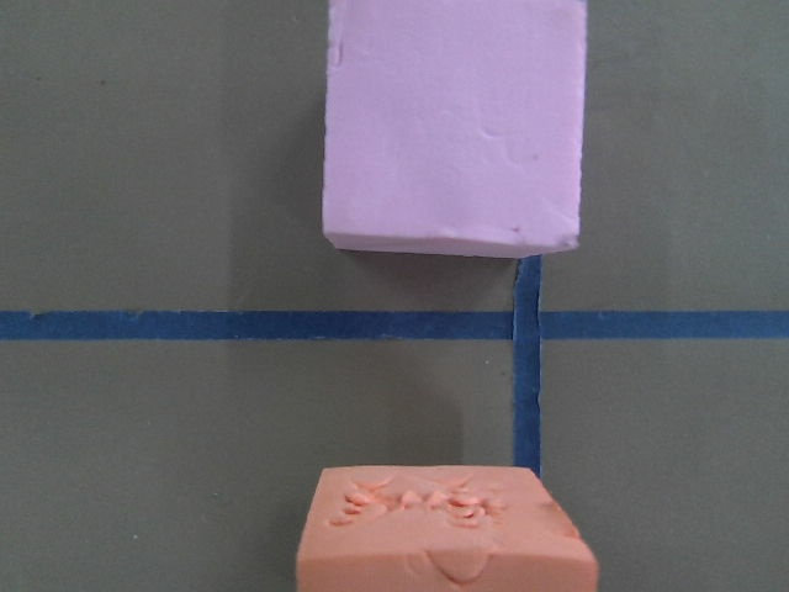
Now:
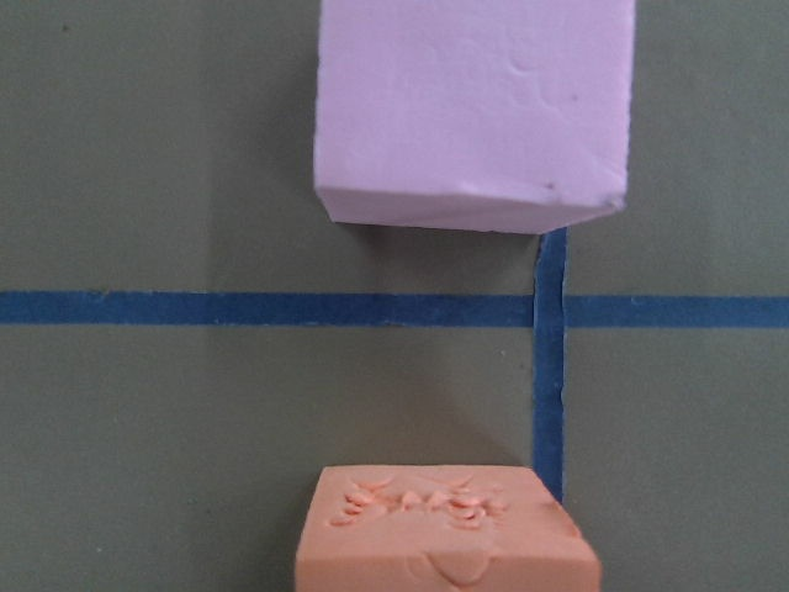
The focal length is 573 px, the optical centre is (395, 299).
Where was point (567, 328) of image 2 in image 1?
[542, 340]
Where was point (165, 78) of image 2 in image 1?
[190, 126]
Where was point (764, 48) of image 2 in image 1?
[715, 92]
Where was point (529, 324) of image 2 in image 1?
[509, 337]
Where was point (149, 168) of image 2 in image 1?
[177, 204]
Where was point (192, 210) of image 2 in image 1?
[215, 240]
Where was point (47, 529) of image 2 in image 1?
[90, 519]
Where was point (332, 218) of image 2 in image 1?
[336, 247]
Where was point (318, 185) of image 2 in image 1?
[325, 231]
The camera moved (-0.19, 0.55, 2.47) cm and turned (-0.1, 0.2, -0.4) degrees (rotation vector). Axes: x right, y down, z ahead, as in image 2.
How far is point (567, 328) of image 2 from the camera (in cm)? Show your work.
Same point in image 1: (542, 340)
Lens distortion: small
With the camera's turn undone = (542, 340) rotated by (0.1, -0.2, 0.4) degrees = (540, 340)
Shift in x = 540 - 567 = -27 px
Pixels from centre = 540 - 395 = 145 px
Depth = (focal length × move right - pixels from centre × move ahead) / shift = (573 × (-0.19) - 145 × 2.47) / (-27) = (-108.87 - 358.15) / (-27) = -467.02 / (-27) = 17.3 cm
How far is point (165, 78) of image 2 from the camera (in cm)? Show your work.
Same point in image 1: (190, 126)
Lens distortion: small
With the camera's turn undone = (190, 126) rotated by (0.1, -0.2, 0.4) degrees = (189, 123)
Shift in y = 123 - 78 = 45 px
Pixels from centre = 123 - 299 = -176 px
Depth = (focal length × move down - pixels from centre × move ahead) / shift = (573 × 0.55 - (-176) × 2.47) / 45 = (315.15 - (-434.72)) / 45 = 749.87 / 45 = 16.7 cm
